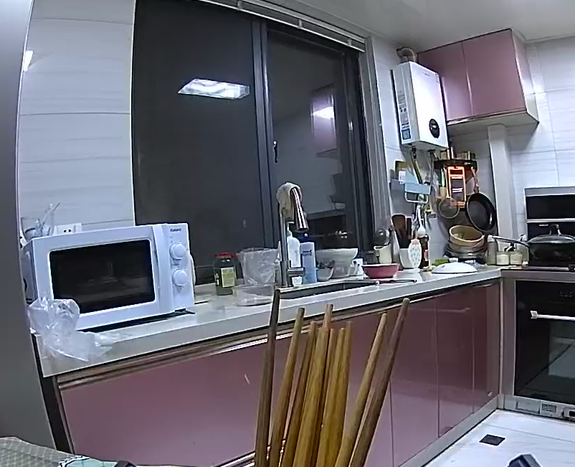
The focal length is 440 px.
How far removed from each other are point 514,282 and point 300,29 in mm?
1765

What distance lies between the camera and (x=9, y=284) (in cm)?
66.7

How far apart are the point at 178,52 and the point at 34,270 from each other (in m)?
1.203

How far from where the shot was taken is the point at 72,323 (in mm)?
806

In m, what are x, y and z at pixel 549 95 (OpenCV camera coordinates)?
(1.610, -0.986, 2.381)

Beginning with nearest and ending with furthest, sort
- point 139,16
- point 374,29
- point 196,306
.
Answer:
1. point 196,306
2. point 139,16
3. point 374,29

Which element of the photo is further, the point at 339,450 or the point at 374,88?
the point at 374,88

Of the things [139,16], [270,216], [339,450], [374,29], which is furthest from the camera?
[374,29]

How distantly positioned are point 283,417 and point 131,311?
0.956 m

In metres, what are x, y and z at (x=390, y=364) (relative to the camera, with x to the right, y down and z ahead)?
(0.058, 0.073, 0.237)

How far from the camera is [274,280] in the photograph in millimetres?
1742

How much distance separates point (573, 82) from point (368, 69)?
130.0 cm

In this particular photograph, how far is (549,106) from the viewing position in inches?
93.89

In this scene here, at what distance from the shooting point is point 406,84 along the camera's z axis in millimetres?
2513

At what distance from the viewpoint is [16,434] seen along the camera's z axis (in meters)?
0.627

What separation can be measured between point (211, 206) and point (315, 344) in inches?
63.77

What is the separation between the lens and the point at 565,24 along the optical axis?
212.5 cm

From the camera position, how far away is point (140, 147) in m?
1.627

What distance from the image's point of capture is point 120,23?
4.972 ft

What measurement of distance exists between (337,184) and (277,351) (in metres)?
1.449

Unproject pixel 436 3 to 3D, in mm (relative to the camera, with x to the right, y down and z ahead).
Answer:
(774, -1347, 2146)

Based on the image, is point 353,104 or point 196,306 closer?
point 196,306

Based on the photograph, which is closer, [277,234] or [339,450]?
[339,450]
